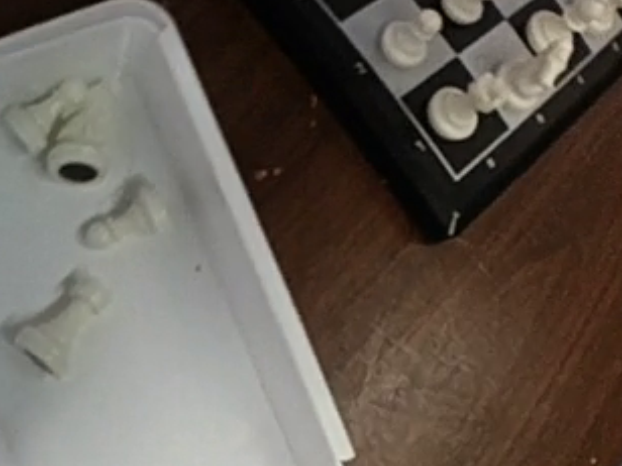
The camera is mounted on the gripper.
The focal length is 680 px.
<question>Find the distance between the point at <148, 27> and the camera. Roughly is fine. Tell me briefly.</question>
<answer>It's 171 millimetres away.</answer>
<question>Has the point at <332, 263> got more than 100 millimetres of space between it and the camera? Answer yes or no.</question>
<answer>Yes</answer>
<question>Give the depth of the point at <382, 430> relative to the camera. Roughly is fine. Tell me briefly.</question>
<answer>The point at <382, 430> sits about 216 millimetres away.</answer>
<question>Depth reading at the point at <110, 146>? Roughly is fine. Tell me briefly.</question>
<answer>The point at <110, 146> sits about 191 millimetres away.</answer>
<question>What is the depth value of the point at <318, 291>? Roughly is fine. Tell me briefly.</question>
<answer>It's 216 millimetres away.</answer>
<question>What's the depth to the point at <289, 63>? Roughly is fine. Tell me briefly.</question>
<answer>The depth is 227 millimetres.</answer>
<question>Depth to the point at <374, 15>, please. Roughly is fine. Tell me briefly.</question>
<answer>About 223 millimetres from the camera.</answer>
